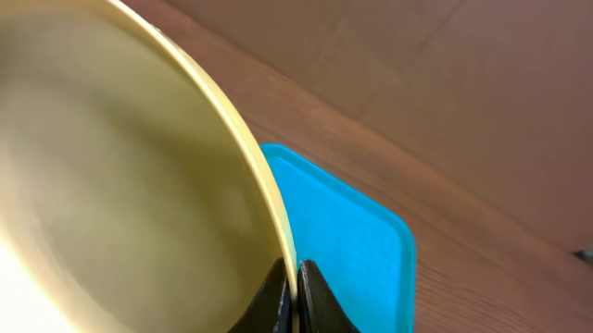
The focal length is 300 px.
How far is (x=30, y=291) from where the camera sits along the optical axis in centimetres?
14.4

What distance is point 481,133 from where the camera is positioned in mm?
587

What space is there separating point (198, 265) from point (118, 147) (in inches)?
2.16

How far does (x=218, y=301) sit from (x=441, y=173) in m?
0.661

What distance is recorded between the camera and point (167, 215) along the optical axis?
117 millimetres

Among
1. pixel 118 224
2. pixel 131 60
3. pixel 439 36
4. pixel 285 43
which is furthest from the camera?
pixel 285 43

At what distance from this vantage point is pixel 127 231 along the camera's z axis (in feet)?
0.414

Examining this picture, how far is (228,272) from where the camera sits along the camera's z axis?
4.45 inches

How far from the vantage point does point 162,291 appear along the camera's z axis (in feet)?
0.422

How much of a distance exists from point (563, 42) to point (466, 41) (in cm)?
13.3

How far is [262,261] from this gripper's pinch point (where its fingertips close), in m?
0.014

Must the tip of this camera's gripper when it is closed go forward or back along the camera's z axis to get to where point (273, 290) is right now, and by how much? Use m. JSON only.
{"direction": "back", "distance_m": 0.024}

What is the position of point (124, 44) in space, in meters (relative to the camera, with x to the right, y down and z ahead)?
(-0.053, -0.038, 0.093)

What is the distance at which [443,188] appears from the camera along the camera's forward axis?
2.107 feet

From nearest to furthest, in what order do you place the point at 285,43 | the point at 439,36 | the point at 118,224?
the point at 118,224 → the point at 439,36 → the point at 285,43

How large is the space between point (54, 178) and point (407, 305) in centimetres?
43.2

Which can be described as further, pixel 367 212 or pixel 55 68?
pixel 367 212

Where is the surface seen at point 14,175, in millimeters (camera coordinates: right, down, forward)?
(-121, 4, 129)

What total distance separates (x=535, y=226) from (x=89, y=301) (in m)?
0.882

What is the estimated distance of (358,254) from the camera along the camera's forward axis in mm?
436

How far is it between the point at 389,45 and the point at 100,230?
20.58 inches

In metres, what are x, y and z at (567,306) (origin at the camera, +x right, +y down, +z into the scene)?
(0.559, 0.289, 0.610)

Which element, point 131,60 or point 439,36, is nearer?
point 131,60

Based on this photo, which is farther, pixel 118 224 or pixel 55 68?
pixel 118 224

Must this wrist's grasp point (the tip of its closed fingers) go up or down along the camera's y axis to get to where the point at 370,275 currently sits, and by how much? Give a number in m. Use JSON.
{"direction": "down", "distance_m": 0.122}

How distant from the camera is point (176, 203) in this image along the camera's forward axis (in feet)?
0.371

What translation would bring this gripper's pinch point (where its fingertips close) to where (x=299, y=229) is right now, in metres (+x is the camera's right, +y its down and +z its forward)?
(0.008, 0.054, 0.319)
